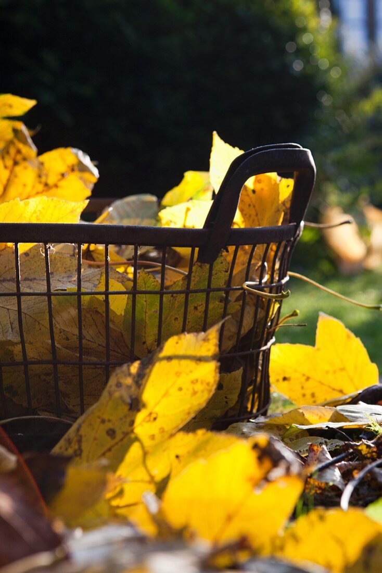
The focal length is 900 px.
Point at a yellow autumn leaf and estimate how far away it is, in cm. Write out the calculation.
Position in the image: (147, 400)
Edge pixels: (73, 457), (217, 345)
Span in pixels = sqrt((217 - 73)^2 + (457 - 345)^2) = 182 px
Actual span ≈ 12.1 cm
Distance = focal length * actual span / span in pixels = 900 * 12.1 / 182 = 59.8 cm
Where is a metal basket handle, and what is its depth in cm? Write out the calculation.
Position in the image: (246, 171)
Edge pixels: (198, 257), (306, 149)
Span in pixels = sqrt((306 - 198)^2 + (257 - 149)^2) = 153 px
Actual span ≈ 12.3 cm
Distance = focal length * actual span / span in pixels = 900 * 12.3 / 153 = 72.4 cm
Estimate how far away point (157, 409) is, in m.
0.600
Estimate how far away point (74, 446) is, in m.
0.603
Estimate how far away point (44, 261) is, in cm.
73.6
